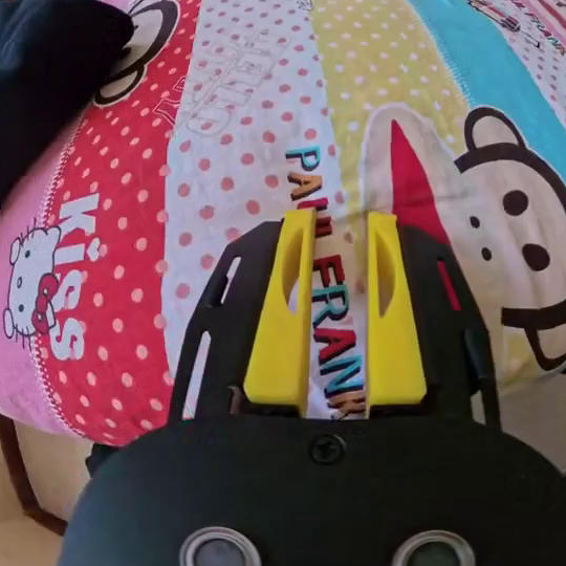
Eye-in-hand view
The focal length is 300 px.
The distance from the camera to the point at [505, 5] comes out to 20 centimeters.
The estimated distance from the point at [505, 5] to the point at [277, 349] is 50 centimeters.
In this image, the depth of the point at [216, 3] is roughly 22 centimeters.
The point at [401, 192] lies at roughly 16 centimeters from the camera.
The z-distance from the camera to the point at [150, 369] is 16 centimeters.
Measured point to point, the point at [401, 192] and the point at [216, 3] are 29 centimeters apart.
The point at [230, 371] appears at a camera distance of 7 centimeters.
